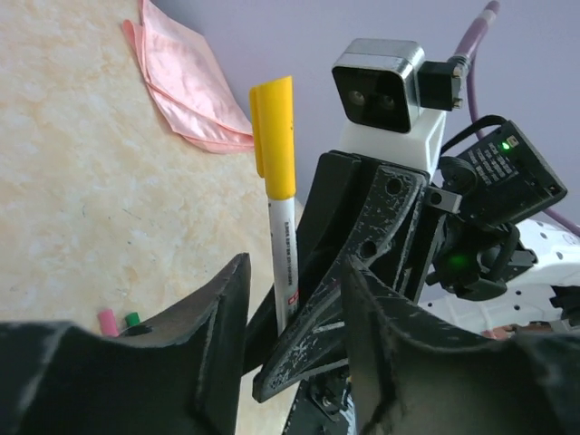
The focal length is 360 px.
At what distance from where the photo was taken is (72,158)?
1.309 ft

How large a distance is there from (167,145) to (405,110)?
0.44 meters

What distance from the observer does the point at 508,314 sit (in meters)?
0.45

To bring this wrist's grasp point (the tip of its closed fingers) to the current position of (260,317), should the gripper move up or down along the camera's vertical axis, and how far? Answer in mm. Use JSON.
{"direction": "down", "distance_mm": 27}

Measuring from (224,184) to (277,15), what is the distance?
14.30 inches

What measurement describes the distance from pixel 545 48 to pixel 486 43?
8.9cm

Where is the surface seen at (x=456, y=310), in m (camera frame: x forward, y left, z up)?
(0.479, -0.220, -0.126)

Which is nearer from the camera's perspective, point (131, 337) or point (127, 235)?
point (131, 337)

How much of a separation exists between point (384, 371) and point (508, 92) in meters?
0.70

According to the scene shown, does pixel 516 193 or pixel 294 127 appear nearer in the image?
pixel 516 193

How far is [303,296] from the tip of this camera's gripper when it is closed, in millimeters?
34

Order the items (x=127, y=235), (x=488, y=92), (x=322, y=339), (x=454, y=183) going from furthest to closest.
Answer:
(x=488, y=92), (x=127, y=235), (x=454, y=183), (x=322, y=339)

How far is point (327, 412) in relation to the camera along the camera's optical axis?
1.697 feet

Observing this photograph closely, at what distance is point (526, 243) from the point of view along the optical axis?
309 mm

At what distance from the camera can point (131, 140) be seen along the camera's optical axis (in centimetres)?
47.9

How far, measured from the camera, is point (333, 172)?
0.19 m

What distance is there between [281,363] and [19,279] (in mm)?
284

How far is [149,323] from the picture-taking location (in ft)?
0.26

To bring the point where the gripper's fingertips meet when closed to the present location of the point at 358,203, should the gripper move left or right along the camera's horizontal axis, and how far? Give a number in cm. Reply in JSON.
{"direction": "right", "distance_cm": 3.3}

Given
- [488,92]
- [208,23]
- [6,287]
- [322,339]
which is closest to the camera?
[322,339]

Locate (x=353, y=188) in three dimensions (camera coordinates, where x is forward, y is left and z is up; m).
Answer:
(0.191, -0.032, 0.016)

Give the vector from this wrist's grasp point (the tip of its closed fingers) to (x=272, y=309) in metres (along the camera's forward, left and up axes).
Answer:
(0.014, 0.011, -0.023)

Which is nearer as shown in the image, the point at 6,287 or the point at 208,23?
the point at 6,287

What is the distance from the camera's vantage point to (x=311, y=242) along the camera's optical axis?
0.18m

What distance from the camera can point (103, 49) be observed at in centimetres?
51.9

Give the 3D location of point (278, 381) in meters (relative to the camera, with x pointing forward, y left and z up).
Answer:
(0.149, 0.007, -0.069)

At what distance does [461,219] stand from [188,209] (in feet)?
1.21
